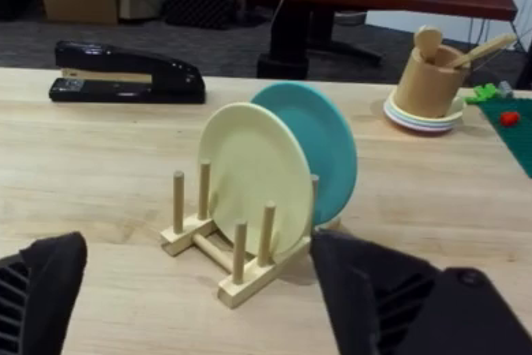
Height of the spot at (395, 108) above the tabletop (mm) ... 18
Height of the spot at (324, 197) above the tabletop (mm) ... 52
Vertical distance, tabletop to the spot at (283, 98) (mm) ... 105
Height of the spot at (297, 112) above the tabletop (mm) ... 100
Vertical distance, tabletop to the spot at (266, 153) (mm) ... 94
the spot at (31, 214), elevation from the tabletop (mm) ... 0
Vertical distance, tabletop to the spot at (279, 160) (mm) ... 96
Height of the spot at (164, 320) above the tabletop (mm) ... 0
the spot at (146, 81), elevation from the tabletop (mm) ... 22
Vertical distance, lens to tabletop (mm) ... 287
